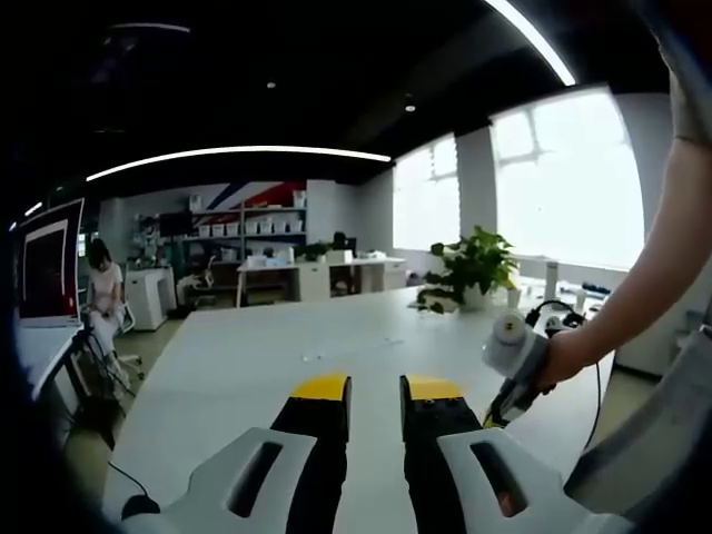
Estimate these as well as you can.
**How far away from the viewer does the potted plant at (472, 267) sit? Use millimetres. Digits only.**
887

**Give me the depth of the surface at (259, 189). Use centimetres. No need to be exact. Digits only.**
495

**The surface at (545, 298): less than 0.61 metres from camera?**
no

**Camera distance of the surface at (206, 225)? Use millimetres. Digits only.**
4398

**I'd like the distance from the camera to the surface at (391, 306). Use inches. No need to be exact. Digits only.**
42

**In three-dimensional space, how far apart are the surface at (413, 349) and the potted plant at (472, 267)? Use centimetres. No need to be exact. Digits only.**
46

